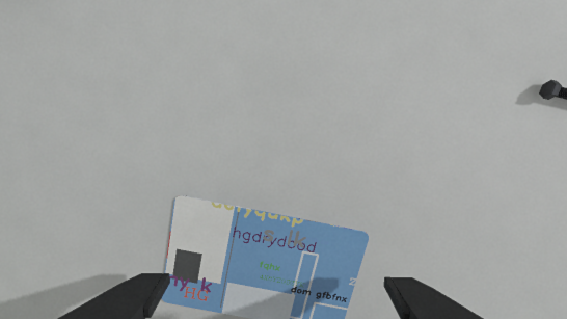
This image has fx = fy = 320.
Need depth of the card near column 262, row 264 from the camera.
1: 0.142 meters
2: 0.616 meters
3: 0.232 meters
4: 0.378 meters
1
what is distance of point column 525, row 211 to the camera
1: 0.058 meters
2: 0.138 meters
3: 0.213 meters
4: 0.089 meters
2
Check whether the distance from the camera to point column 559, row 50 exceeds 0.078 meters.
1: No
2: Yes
2
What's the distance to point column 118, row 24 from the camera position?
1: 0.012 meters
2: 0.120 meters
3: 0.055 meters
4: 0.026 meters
2
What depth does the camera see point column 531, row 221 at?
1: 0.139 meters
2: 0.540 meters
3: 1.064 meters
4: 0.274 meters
1
